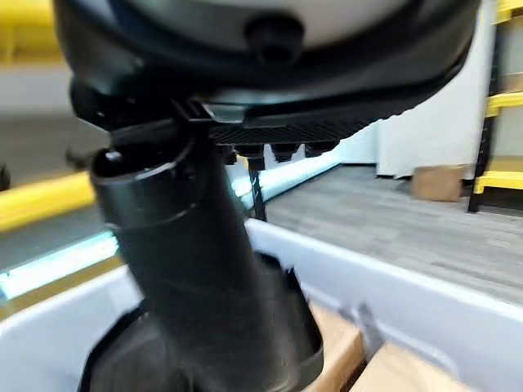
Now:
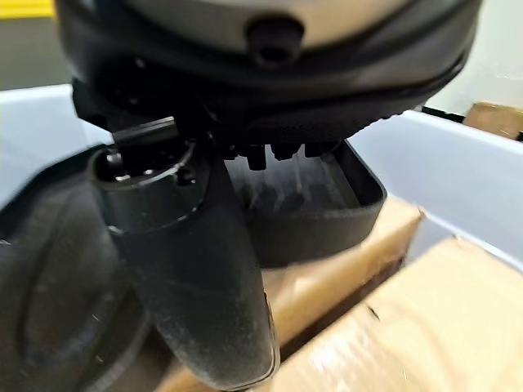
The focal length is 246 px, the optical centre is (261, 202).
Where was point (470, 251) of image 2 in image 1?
[397, 361]
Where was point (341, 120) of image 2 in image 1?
on the gripper
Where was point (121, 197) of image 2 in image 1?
on the gripper
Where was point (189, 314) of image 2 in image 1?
on the gripper
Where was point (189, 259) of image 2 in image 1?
on the gripper
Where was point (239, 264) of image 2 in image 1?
on the gripper
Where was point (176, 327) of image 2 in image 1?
on the gripper
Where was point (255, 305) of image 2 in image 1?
on the gripper
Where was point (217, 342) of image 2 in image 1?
on the gripper
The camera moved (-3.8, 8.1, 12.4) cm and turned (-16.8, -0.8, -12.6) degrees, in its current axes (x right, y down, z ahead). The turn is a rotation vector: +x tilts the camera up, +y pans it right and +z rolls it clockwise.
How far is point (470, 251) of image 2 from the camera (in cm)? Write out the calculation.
Same point in image 1: (397, 361)
Lens distortion: small
With the camera's turn undone = (397, 361) rotated by (16.8, 0.8, 12.6) degrees = (356, 295)
Parallax in x = 356 − 470 = -114 px
Pixels from centre = 356 − 261 = 95 px
Depth = (focal length × move right − pixels from centre × move ahead) ÷ parallax = (246 × (-3.8) − 95 × 12.4) ÷ (-114) = (-934.8 − 1178) ÷ (-114) = -2112.8 ÷ (-114) = 18.5 cm
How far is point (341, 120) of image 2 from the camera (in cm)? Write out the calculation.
Same point in image 1: it moves with the camera, so can't triangulate
Estimated depth ≈ 6.0 cm
